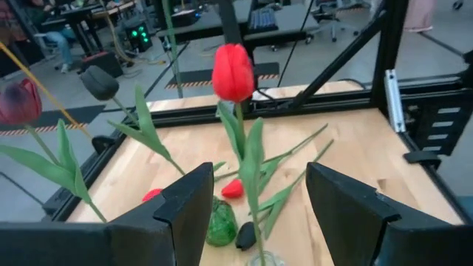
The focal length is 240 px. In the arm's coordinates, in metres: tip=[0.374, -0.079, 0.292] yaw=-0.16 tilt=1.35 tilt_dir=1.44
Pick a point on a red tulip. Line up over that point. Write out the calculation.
Red tulip: pixel (233, 72)
Where the gripper would land: below the picture
Gap right in the picture ~ -0.012 m
Gap up in the picture ~ 0.103 m
Picture right, in the arm's axes = (cos(yaw), sin(yaw)) = (cos(-0.16), sin(-0.16)) = (0.987, -0.159)
Picture up, in the arm's axes = (-sin(yaw), cos(yaw)) = (0.159, 0.987)
Move = gap right * picture right + gap up * picture up = -0.012 * (0.987, -0.159) + 0.103 * (0.159, 0.987) = (0.005, 0.104) m
Goal = tip + move = (0.374, -0.079) + (0.005, 0.104) = (0.379, 0.025) m
Length of the move = sqrt(0.005**2 + 0.104**2) = 0.104 m
Lined up already (within 0.02 m)? 0.104 >= 0.02, so no
